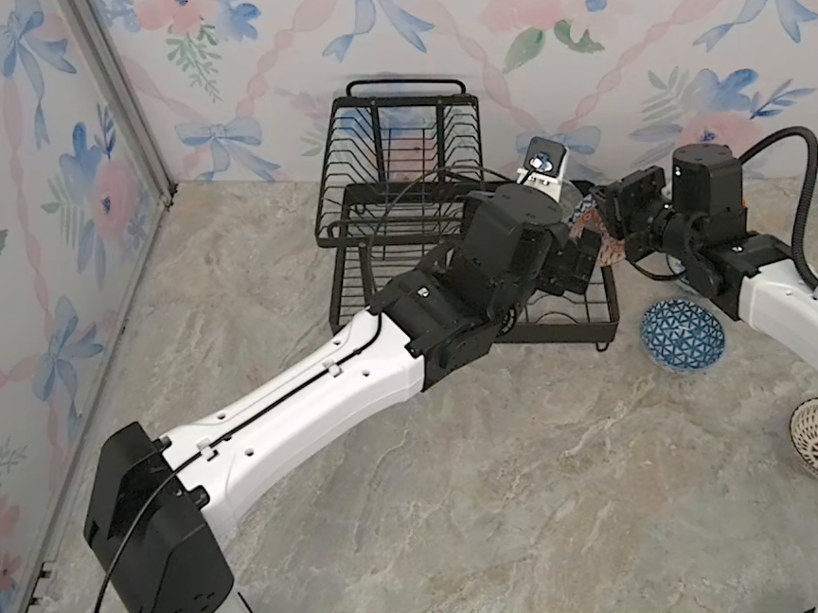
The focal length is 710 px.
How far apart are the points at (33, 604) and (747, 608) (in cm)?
83.2
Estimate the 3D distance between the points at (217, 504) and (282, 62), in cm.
79.5
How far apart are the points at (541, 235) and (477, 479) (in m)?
0.47
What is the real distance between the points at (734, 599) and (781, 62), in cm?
75.5
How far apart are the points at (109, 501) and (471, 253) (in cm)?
29.9
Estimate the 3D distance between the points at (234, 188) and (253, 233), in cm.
11.7
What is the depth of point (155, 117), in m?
1.15
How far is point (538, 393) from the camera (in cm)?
98.3
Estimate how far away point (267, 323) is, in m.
1.06
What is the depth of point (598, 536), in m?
0.86
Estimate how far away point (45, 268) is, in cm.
91.5
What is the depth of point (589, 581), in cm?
83.2
